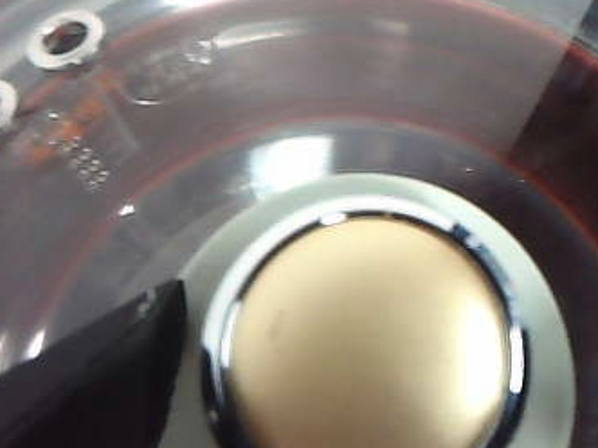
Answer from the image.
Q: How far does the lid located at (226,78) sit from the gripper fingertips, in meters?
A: About 0.091m.
